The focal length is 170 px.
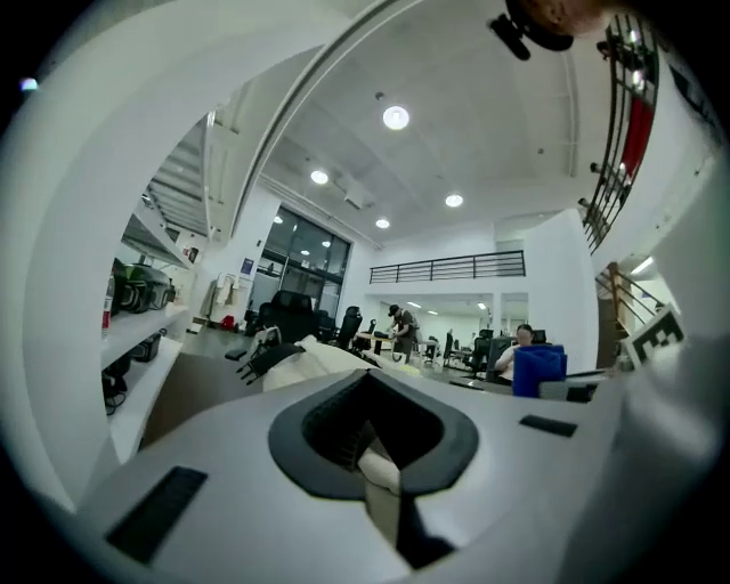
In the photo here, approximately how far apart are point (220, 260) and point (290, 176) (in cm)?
358.2

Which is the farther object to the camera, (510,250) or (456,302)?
(456,302)

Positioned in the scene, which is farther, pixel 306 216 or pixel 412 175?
pixel 306 216

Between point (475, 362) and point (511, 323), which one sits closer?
point (475, 362)

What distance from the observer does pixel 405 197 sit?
18.858 ft

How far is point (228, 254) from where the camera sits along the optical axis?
4.114 metres

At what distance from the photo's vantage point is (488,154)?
11.209ft

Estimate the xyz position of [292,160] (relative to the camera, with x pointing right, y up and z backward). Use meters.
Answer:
(-2.400, 4.166, -4.713)

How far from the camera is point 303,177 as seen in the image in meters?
5.404

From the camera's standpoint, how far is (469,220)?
18.682 ft

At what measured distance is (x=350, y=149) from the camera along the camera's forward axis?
4342 mm

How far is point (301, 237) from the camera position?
6004 mm

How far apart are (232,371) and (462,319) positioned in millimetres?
7069

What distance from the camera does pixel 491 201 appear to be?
15.491 ft

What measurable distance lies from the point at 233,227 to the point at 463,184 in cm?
673.0

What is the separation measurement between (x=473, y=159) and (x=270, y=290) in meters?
7.307

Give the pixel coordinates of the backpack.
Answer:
(314, 359)

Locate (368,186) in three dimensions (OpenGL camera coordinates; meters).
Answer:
(0.142, 3.511, -5.587)
